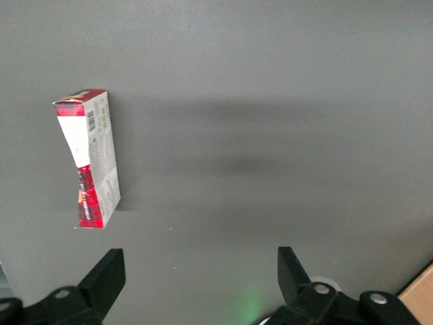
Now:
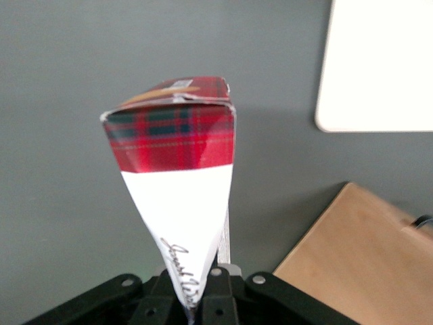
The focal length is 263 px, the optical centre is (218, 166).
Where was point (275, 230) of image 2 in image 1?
[410, 250]
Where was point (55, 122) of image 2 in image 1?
[207, 153]
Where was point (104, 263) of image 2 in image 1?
[230, 287]
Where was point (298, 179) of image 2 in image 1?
out of view
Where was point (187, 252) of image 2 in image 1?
moved
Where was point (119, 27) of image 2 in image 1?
[290, 55]
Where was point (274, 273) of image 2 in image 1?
[404, 293]
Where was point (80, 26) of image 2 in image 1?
[251, 57]
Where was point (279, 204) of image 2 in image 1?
[420, 223]
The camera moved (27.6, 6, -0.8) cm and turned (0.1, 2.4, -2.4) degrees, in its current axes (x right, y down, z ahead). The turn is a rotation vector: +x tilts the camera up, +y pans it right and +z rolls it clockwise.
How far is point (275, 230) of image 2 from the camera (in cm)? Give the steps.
Match in image 1: (410, 250)
Lens distortion: small
With the camera's turn undone = (410, 250) rotated by (-0.1, -2.4, 2.4) degrees = (390, 256)
Disparity in x = 390 - 275 = 115 px
Pixels from centre = 390 - 218 = 172 px
Depth = (focal length * move right - pixels from centre * move ahead) / disparity = (263 * 27.6 - 172 * (-0.8)) / 115 = (7258.8 - (-137.6)) / 115 = 7396.4 / 115 = 64.3 cm
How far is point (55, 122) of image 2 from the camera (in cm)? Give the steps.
Match in image 1: (207, 153)
Lens distortion: small
With the camera's turn undone = (207, 153) rotated by (-0.1, -2.4, 2.4) degrees = (196, 153)
Disparity in x = 196 - 55 = 141 px
Pixels from centre = 196 - 218 = -22 px
Depth = (focal length * move right - pixels from centre * move ahead) / disparity = (263 * 27.6 - (-22) * (-0.8)) / 141 = (7258.8 - 17.6) / 141 = 7241.2 / 141 = 51.4 cm
